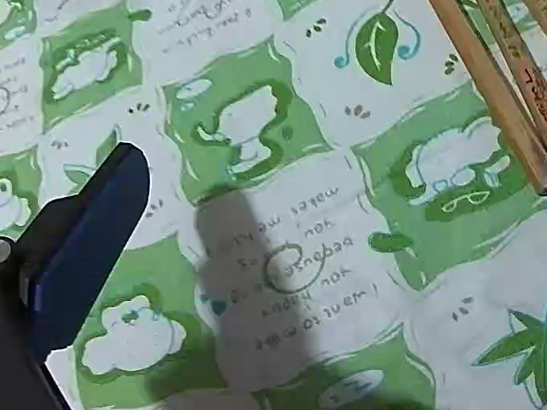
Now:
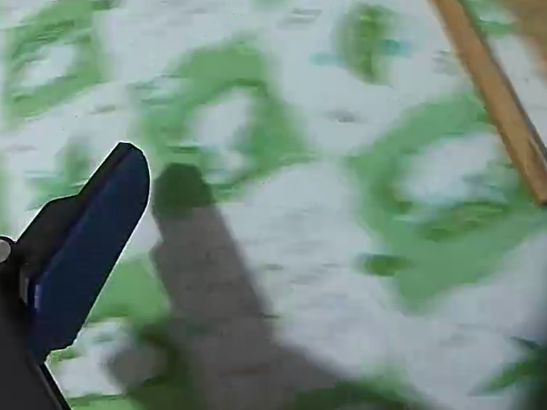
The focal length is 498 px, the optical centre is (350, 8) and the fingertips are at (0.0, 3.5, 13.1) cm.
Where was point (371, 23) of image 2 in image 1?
[383, 30]
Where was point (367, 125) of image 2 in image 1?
[379, 119]
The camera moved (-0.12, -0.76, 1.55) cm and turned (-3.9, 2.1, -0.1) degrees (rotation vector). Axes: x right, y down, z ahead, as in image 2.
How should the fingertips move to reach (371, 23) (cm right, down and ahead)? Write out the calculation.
Same point in image 1: (383, 30)
Lens distortion: small
Corrected for the turn = (383, 30) rotated by (3.9, -2.1, 0.1) degrees = (365, -4)
Shift in y = -4 - 23 = -27 px
Pixels from centre = -4 - 8 = -12 px
Depth = (focal length · move down - pixels from centre · move ahead) / shift = (498 · (-0.76) - (-12) · 1.55) / (-27) = (-378.48 - (-18.6)) / (-27) = -359.88 / (-27) = 13.3 cm
Right of the camera = (x - centre x) · depth / focal length = (371 - 350) · 13.3 / 498 = 0.6 cm
Down from the camera = (y - centre y) · depth / focal length = (23 - 8) · 13.3 / 498 = 0.4 cm
Offset = (right, down, depth) - fingertips = (0.6, 0.4, 13.3) - (0.0, 3.5, 13.1) = (0.6, -3.1, 0.2) cm
Would the fingertips close on that exact spot? no
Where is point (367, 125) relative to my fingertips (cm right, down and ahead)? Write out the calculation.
Same point in image 1: (379, 119)
Lens distortion: small
Corrected for the turn = (379, 119) rotated by (3.9, -2.1, 0.1) degrees = (360, 84)
Shift in y = 84 - 125 = -41 px
Pixels from centre = 84 - 8 = 76 px
Depth = (focal length · move down - pixels from centre · move ahead) / shift = (498 · (-0.76) - 76 · 1.55) / (-41) = (-378.48 - 117.8) / (-41) = -496.28 / (-41) = 12.1 cm
Right of the camera = (x - centre x) · depth / focal length = (367 - 350) · 12.1 / 498 = 0.4 cm
Down from the camera = (y - centre y) · depth / focal length = (125 - 8) · 12.1 / 498 = 2.8 cm
Offset = (right, down, depth) - fingertips = (0.4, 2.8, 12.1) - (0.0, 3.5, 13.1) = (0.4, -0.7, -1.0) cm
Would the fingertips close on that exact spot? yes
